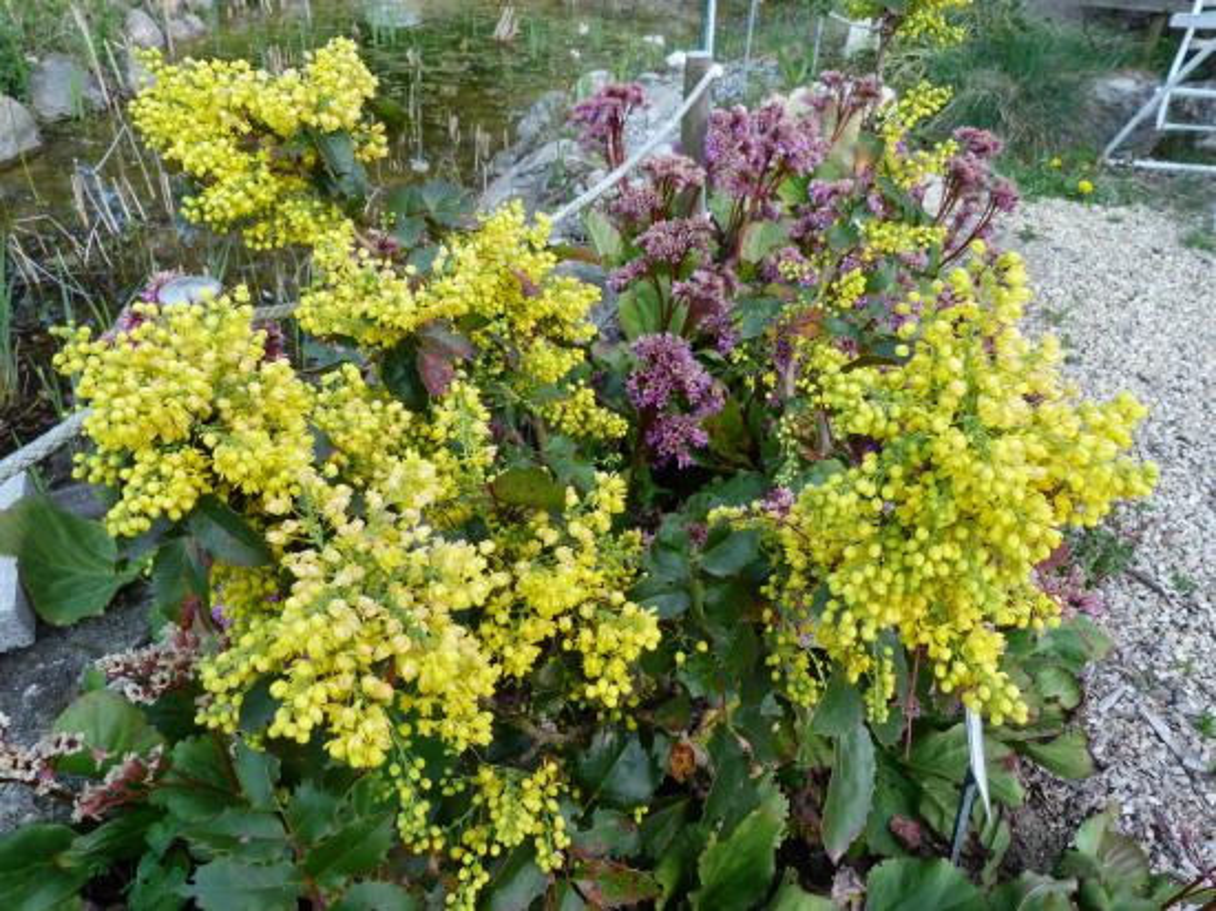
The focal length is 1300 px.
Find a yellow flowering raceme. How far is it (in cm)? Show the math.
Position in the image: (947, 494)
Opposite edges: (872, 710), (1022, 268)
Size in pixels = √((1022 − 872)² + (710 − 268)²) = 467 px
Physical size ≈ 15.3 cm
Distance = focal length × physical size ÷ size in pixels = 1300 × 15.3 ÷ 467 = 42.6 cm
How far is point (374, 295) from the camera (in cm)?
50.9
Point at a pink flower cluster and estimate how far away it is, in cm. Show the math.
Position in the image: (673, 399)
Opposite edges: (659, 334), (686, 467)
Size in pixels = √((686 − 659)² + (467 − 334)²) = 136 px
Physical size ≈ 6.8 cm
Distance = focal length × physical size ÷ size in pixels = 1300 × 6.8 ÷ 136 = 65.0 cm
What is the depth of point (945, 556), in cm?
41.6
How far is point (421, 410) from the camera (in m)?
0.54
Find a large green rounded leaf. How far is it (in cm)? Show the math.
Position in the image: (847, 792)
Opposite edges: (836, 861), (861, 726)
Size in pixels = √((861 − 836)² + (861 − 726)²) = 137 px
Physical size ≈ 5.6 cm
Distance = focal length × physical size ÷ size in pixels = 1300 × 5.6 ÷ 137 = 53.1 cm
